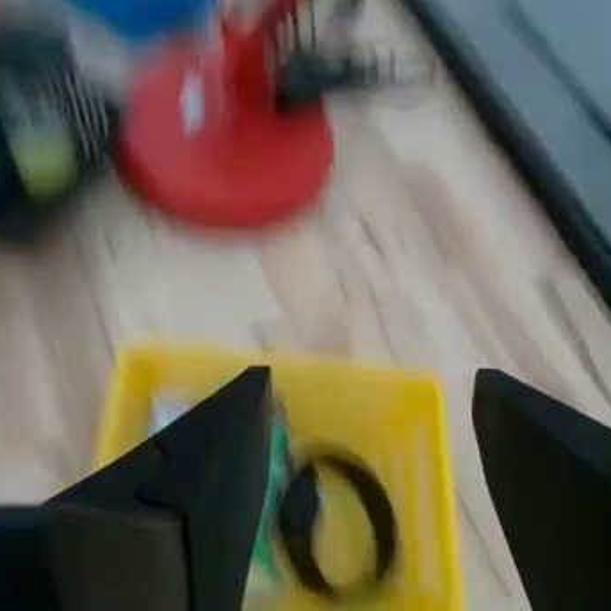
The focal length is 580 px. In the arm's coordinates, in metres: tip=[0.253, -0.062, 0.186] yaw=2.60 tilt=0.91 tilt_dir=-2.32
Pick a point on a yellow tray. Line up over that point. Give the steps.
Yellow tray: at (367, 412)
Where the gripper would land: (235, 534)
Offset right in the image: about 0.063 m
Offset up in the image: about 0.061 m
Image right, in the arm's axes = (cos(yaw), sin(yaw)) = (cos(2.60), sin(2.60)) = (-0.857, 0.516)
Image up, in the arm's axes = (-sin(yaw), cos(yaw)) = (-0.516, -0.857)
Move = offset right * image right + offset up * image up = 0.063 * (-0.857, 0.516) + 0.061 * (-0.516, -0.857) = (-0.085, -0.020) m
Target = tip + move = (0.253, -0.062) + (-0.085, -0.020) = (0.168, -0.082) m
Distance to move = sqrt((-0.085)^2 + (-0.020)^2) = 0.087 m
Already lined up (within 0.02 m)? 0.087 >= 0.02, so no
